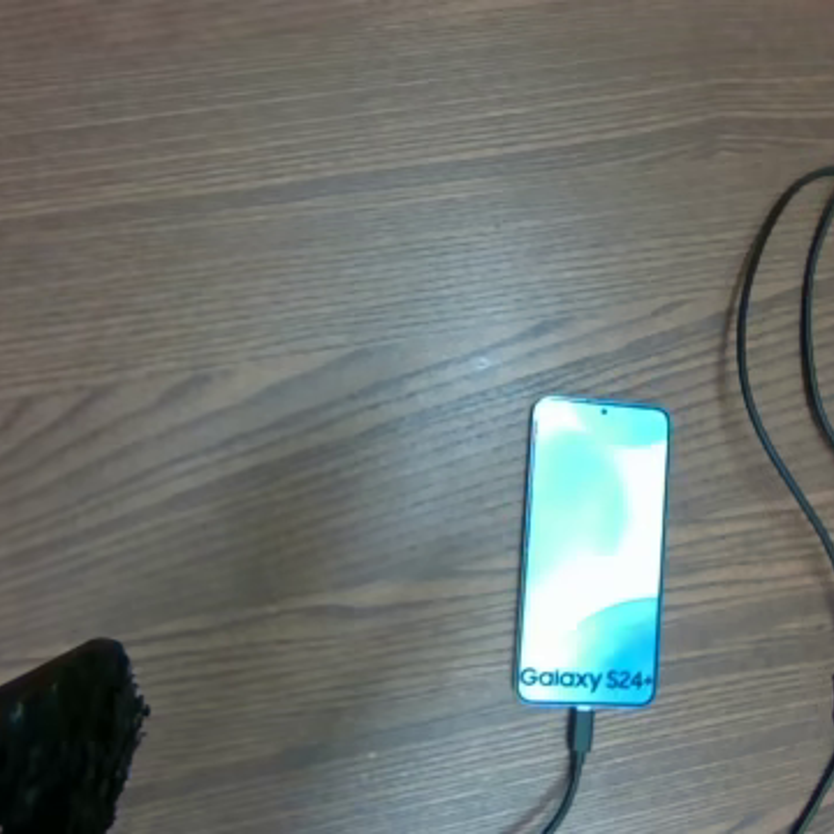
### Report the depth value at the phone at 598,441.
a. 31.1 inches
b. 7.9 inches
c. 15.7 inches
c

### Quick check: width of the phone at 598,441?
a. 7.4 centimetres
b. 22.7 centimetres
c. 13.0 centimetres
a

